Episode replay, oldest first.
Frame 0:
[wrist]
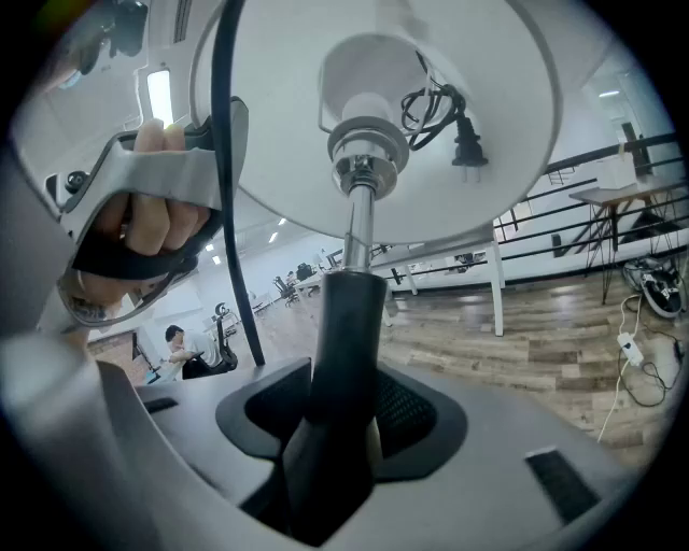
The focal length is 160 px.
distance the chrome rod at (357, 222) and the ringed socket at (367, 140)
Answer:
Somewhere around 2.6 inches.
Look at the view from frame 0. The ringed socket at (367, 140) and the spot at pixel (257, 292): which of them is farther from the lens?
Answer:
The spot at pixel (257, 292), I'd say.
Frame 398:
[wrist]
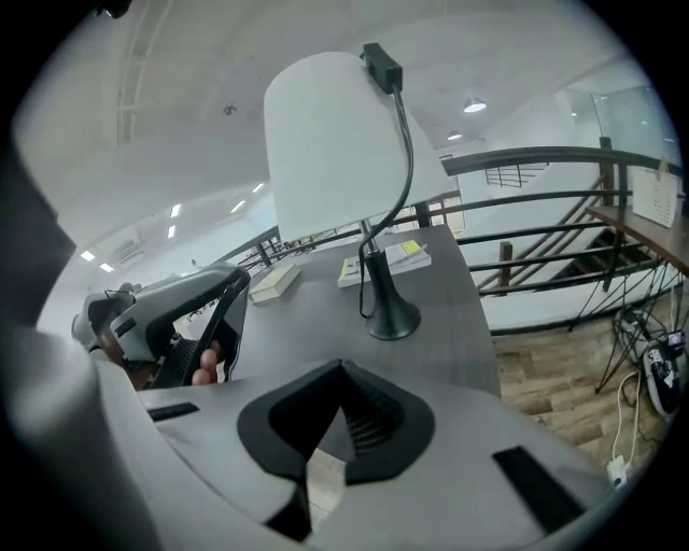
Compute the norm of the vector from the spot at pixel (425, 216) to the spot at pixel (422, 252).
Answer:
Straight line: 19.2 inches.
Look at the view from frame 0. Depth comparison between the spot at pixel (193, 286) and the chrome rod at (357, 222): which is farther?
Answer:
the spot at pixel (193, 286)
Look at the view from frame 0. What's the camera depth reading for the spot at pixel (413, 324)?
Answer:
I'd say 63.1 inches.
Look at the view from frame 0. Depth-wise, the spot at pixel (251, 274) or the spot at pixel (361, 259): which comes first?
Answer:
The spot at pixel (361, 259), I think.
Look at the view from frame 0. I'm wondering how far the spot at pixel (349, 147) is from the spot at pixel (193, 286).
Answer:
approx 216.2 inches
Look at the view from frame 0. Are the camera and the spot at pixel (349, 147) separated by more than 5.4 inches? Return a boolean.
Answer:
False
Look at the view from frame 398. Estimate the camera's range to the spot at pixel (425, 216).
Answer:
That's 31.0 inches.
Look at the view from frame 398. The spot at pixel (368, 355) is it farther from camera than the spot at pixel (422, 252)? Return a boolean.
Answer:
False
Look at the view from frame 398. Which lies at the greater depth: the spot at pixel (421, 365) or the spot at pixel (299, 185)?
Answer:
That's the spot at pixel (421, 365).
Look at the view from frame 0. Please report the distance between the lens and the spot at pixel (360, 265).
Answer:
I'd estimate 3.3 inches.
